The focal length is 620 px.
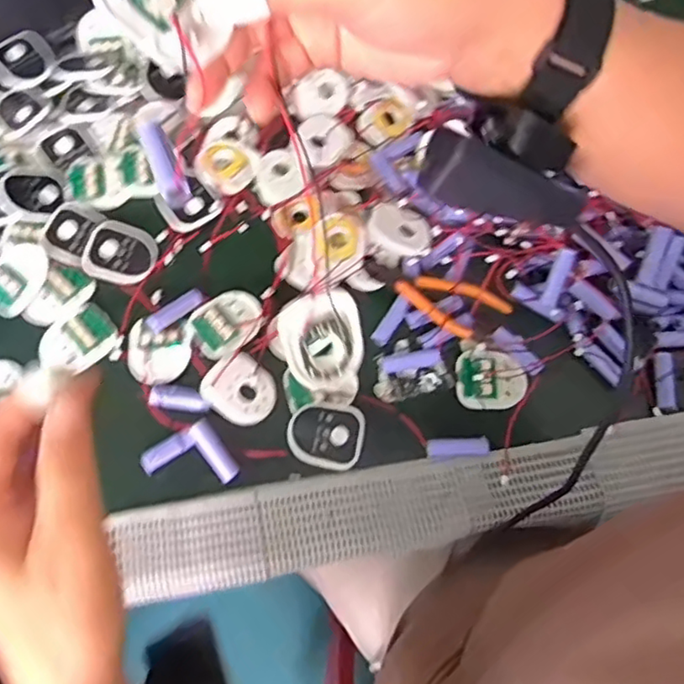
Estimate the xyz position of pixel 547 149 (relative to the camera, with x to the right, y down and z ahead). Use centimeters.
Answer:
(8.5, -8.0, 26.0)

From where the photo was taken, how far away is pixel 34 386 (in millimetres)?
253

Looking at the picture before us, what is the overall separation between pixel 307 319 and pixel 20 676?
21.8 cm

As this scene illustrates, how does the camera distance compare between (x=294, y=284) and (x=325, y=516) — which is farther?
(x=294, y=284)

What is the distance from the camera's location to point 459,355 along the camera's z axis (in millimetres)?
542

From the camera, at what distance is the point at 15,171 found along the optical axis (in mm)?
545

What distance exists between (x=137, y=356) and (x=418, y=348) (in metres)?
0.235

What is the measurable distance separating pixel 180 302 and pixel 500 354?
276 millimetres

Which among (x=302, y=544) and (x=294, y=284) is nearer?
(x=302, y=544)

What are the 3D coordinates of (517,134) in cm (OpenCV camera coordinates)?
(7.1, -8.4, 25.3)

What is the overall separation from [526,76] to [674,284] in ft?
1.219

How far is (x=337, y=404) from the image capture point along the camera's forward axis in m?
0.502

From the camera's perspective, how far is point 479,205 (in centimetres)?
27.6

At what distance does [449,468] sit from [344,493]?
86mm

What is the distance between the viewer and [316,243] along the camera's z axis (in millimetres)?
551

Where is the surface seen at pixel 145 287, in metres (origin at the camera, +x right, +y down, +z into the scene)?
(-0.169, -0.047, 0.529)

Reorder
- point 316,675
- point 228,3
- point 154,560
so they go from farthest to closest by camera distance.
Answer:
point 316,675 → point 154,560 → point 228,3

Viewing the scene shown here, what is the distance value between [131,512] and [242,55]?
13.60 inches

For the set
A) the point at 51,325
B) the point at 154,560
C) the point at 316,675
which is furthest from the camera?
the point at 316,675

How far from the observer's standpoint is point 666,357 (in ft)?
1.792

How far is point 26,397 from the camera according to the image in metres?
0.250

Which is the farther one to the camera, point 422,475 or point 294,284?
point 294,284

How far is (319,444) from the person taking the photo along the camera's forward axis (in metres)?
0.485
